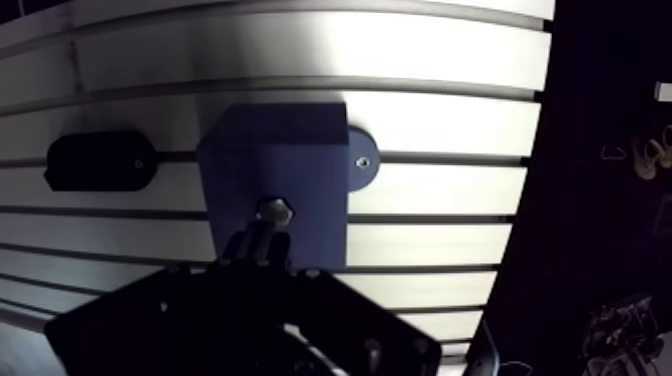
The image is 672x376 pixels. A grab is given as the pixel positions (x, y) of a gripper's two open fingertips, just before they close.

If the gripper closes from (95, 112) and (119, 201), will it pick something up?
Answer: Yes

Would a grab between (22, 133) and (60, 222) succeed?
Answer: No

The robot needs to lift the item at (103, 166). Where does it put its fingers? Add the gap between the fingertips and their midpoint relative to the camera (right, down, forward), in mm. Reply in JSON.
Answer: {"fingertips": [[98, 110], [114, 205]], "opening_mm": 80, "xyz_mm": [-171, -29, 253]}

